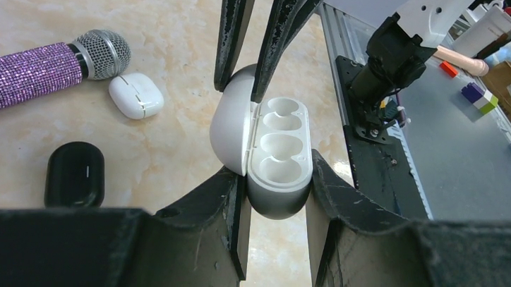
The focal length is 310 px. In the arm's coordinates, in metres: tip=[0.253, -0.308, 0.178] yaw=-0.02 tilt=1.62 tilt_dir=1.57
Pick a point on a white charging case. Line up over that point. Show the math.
White charging case: at (258, 131)
Where the gripper would land: (277, 157)
Error right in the picture ≈ -0.020 m
Error up in the picture ≈ -0.011 m (as if seen from straight overhead; perspective puts the point's pixel above the landing spot)
Picture right, in the arm's axes = (cos(yaw), sin(yaw)) = (cos(-0.02), sin(-0.02)) = (1.000, -0.020)
Picture up, in the arm's axes = (-sin(yaw), cos(yaw)) = (0.020, 1.000)
Move = error right · picture right + error up · picture up = -0.020 · (1.000, -0.020) + (-0.011) · (0.020, 1.000) = (-0.020, -0.011) m
Goal = tip + move = (0.253, -0.308) + (-0.020, -0.011) = (0.233, -0.319) m
Length of the move = √((-0.020)² + (-0.011)²) = 0.023 m
Lined up to begin with (within 0.02 m)? 0.023 ≥ 0.02, so no
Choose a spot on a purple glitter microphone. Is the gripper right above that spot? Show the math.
Purple glitter microphone: at (17, 77)
Where the gripper would land: (277, 157)
Error right in the picture ≈ -0.182 m
Error up in the picture ≈ 0.106 m
Picture right, in the arm's axes = (cos(yaw), sin(yaw)) = (cos(-0.02), sin(-0.02)) = (1.000, -0.020)
Picture up, in the arm's axes = (-sin(yaw), cos(yaw)) = (0.020, 1.000)
Move = error right · picture right + error up · picture up = -0.182 · (1.000, -0.020) + 0.106 · (0.020, 1.000) = (-0.180, 0.110) m
Goal = tip + move = (0.253, -0.308) + (-0.180, 0.110) = (0.073, -0.198) m
Length of the move = √((-0.180)² + 0.110²) = 0.211 m
Lined up (within 0.02 m)? 0.211 ≥ 0.02, so no
